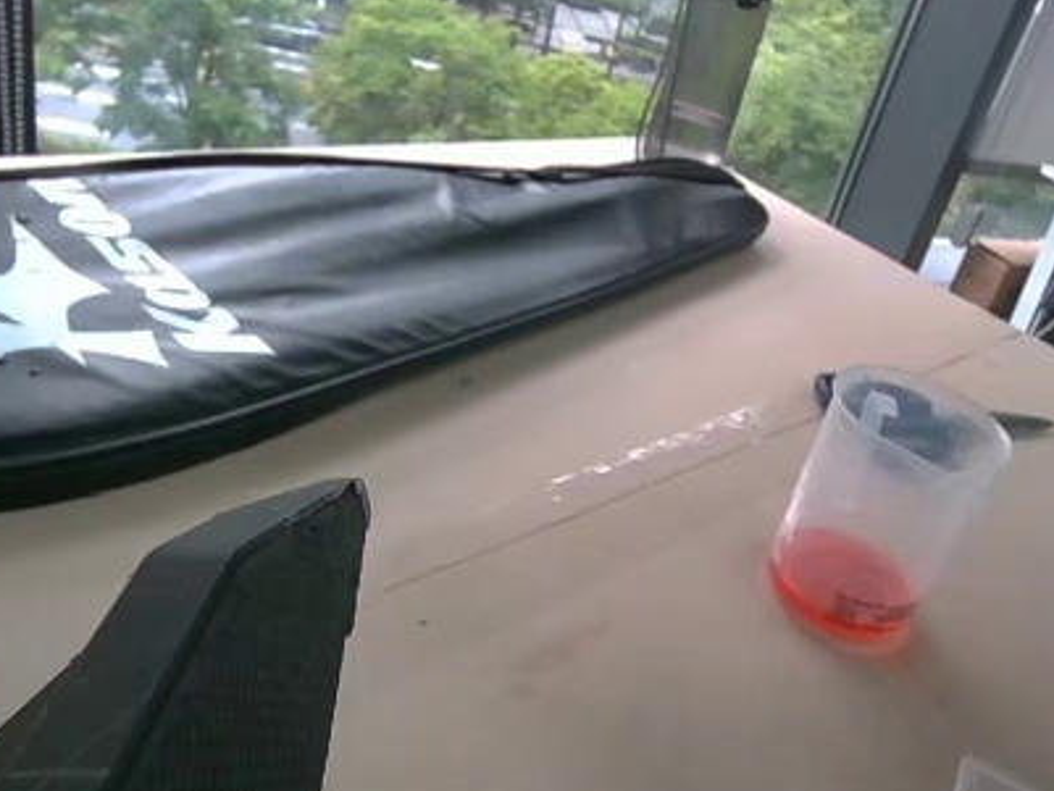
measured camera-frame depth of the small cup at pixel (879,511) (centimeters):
38.8
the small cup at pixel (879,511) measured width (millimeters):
62
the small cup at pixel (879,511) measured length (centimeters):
10.7
